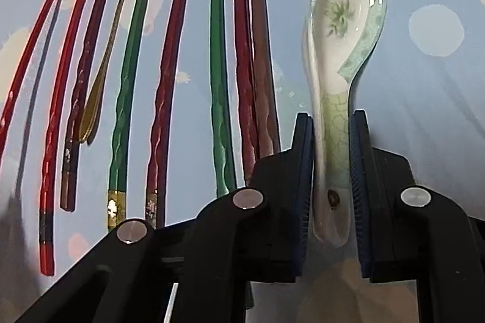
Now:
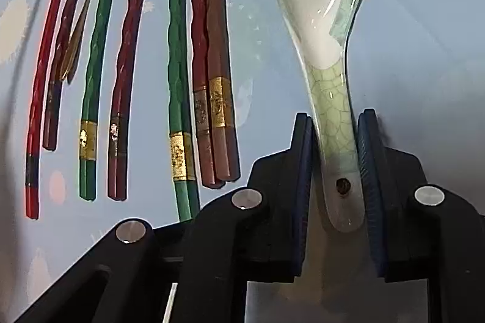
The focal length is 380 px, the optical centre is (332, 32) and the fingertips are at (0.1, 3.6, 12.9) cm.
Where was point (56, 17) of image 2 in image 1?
[69, 66]
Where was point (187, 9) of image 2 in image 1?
[230, 90]
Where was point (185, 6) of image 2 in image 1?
[227, 85]
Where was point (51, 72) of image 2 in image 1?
[68, 129]
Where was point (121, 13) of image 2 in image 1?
[152, 80]
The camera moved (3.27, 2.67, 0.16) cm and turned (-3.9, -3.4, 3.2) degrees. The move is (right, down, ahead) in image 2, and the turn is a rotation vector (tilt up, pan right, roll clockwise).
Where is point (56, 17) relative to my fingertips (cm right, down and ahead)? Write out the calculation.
In image 1: (69, 66)
Lens distortion: too large to triangulate
Depth by eye ≈ 20.3 cm
Right of the camera ≈ -18.3 cm
Down from the camera ≈ -1.0 cm
Offset = (right, down, depth) - fingertips = (-18.3, -1.0, 20.3) - (0.1, 3.6, 12.9) = (-18.4, -4.6, 7.4) cm
Between the fingers? no
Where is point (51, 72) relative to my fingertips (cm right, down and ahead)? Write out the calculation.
In image 1: (68, 129)
Lens distortion: too large to triangulate
Depth by eye ≈ 18.3 cm
Right of the camera ≈ -17.0 cm
Down from the camera ≈ 2.4 cm
Offset = (right, down, depth) - fingertips = (-17.0, 2.4, 18.3) - (0.1, 3.6, 12.9) = (-17.1, -1.2, 5.4) cm
Between the fingers? no
